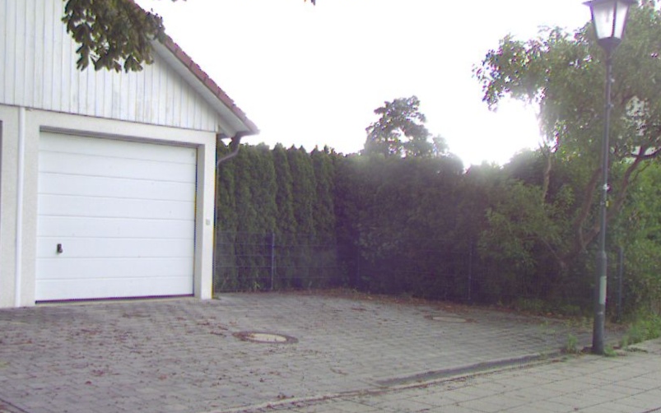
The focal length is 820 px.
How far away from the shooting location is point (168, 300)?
1151 cm

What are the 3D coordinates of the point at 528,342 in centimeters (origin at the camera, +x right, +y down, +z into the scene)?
(241, 164, 1063)

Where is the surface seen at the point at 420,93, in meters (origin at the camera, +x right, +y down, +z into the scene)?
(5.81, -7.27, 56.95)

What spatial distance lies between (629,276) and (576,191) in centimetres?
196

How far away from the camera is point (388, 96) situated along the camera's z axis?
56.2m

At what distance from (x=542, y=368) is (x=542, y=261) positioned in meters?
6.34

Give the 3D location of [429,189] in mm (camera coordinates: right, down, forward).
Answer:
(1781, -295, 15796)

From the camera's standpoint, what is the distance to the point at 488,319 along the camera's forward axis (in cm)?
1259

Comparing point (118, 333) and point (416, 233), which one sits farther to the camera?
point (416, 233)

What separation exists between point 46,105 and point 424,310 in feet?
21.5

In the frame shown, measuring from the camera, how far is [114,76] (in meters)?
11.0

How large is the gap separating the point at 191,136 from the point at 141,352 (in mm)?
5012

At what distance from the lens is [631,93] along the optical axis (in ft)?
43.9

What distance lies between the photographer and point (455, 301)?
587 inches

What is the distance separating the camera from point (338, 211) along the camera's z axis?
683 inches

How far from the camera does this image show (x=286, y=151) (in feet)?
52.6

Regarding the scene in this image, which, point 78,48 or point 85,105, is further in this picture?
point 85,105

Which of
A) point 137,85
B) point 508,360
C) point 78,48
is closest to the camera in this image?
point 78,48

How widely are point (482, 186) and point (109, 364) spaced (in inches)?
380

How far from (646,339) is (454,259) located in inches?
173

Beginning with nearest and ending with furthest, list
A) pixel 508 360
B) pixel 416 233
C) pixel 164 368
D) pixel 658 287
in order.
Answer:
1. pixel 164 368
2. pixel 508 360
3. pixel 658 287
4. pixel 416 233

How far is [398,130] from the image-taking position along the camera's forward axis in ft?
179
